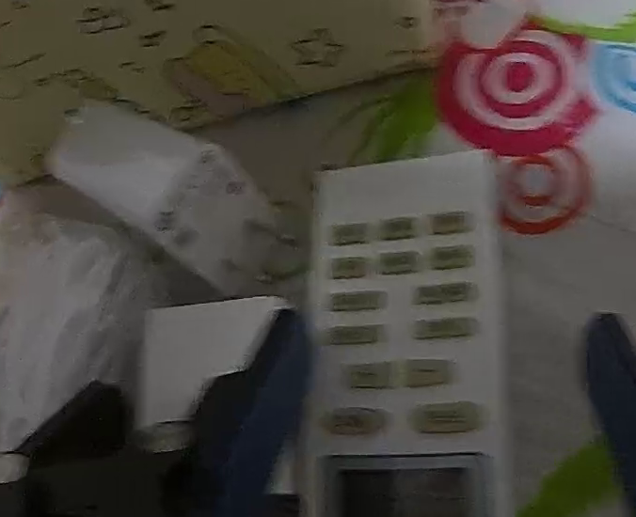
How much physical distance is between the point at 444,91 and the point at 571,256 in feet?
0.222

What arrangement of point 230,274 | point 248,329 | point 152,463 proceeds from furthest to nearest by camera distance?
point 230,274, point 248,329, point 152,463

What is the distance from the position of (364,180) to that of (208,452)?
0.254 ft

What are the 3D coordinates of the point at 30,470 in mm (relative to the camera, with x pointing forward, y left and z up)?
(82, 48, -35)

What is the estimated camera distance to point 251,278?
0.169m

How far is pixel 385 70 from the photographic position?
6.77 inches

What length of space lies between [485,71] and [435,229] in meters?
0.073

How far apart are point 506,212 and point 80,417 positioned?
0.119m

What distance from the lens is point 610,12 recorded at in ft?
0.524

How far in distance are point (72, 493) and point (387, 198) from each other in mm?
92

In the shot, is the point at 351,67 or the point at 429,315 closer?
the point at 429,315

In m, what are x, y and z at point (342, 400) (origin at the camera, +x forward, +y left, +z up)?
(0.112, -0.004, -0.028)

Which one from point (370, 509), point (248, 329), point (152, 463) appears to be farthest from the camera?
point (248, 329)

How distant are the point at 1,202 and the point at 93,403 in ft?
0.505

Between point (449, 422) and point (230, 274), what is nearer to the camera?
point (449, 422)

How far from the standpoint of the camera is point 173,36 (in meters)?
0.156

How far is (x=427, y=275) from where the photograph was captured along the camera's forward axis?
0.394 ft

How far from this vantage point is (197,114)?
188 mm

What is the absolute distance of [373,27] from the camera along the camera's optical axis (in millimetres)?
155

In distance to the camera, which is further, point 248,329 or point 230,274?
point 230,274

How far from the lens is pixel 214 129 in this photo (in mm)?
199

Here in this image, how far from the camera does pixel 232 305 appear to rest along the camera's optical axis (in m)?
0.136

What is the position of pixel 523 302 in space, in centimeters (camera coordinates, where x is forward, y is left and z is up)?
(13.6, -5.0, -1.1)
